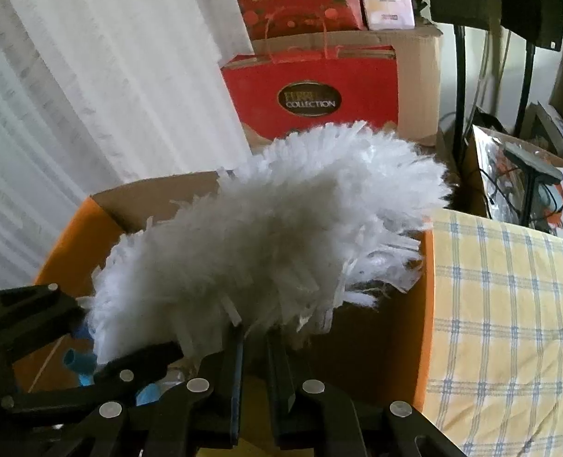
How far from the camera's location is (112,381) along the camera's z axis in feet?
0.309

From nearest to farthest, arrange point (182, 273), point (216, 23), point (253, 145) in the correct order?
point (182, 273) < point (216, 23) < point (253, 145)

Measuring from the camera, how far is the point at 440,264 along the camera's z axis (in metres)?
0.210

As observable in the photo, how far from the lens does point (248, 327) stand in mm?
108

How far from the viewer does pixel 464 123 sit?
2.180ft

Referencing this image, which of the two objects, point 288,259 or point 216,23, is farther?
point 216,23

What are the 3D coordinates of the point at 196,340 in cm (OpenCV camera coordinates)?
(-3.7, 4.9, 11.3)

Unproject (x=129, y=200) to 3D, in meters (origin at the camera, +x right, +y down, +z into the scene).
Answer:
(-0.142, -0.029, 0.240)

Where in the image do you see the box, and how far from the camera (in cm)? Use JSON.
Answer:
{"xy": [420, 319], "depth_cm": 10.4}

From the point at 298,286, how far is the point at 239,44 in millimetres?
556

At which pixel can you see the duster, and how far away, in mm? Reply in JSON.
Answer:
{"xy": [282, 237], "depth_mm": 113}

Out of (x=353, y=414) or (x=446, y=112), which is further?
(x=446, y=112)

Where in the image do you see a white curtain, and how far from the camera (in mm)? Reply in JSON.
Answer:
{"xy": [51, 88], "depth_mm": 199}

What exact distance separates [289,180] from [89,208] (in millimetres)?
231

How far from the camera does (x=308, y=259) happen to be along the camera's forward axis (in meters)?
0.108

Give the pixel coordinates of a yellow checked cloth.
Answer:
[526, 343]

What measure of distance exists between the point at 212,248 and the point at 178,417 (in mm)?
73

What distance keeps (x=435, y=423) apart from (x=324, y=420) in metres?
0.147

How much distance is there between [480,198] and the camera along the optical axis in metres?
0.404

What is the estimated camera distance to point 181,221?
0.426 ft

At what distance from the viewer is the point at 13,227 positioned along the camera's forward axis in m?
0.252
